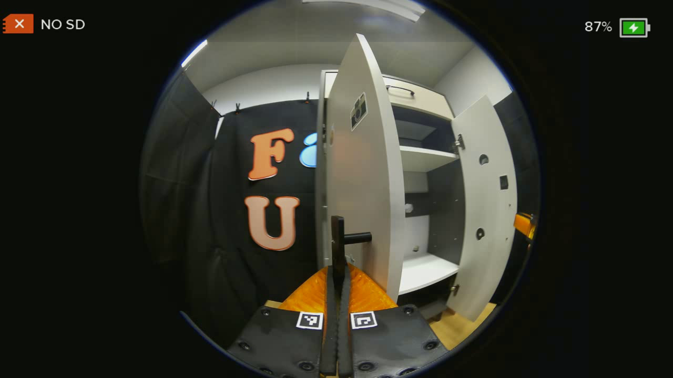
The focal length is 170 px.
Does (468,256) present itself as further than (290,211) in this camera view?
No

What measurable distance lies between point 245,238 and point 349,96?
0.693 m

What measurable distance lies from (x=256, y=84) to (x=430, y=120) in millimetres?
1404

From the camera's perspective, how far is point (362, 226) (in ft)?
0.479

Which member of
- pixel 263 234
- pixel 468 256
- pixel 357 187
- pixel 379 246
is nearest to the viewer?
pixel 379 246

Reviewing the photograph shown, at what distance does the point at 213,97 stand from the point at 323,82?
1554 millimetres

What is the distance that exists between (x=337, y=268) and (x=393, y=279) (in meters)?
0.043

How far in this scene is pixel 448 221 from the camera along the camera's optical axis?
1.313 ft

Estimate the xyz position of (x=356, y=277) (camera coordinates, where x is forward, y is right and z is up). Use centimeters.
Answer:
(11.0, 1.6, -7.3)

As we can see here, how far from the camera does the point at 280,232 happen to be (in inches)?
24.43

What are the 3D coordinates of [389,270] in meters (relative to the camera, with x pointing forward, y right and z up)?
(0.100, 0.037, -0.062)

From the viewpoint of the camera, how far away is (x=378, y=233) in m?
0.118

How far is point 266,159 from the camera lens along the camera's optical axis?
63.5cm

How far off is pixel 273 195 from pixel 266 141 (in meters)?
0.261

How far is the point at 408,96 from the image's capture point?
0.300m

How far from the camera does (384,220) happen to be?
0.112 meters

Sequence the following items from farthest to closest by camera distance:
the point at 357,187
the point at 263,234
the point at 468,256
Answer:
1. the point at 263,234
2. the point at 468,256
3. the point at 357,187

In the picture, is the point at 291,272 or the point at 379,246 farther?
the point at 291,272

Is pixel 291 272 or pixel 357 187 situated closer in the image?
pixel 357 187

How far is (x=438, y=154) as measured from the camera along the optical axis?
326 mm

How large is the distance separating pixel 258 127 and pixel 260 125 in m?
0.011

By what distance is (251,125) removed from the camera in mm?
652

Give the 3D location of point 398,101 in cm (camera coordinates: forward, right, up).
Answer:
(29.3, 13.3, 21.8)
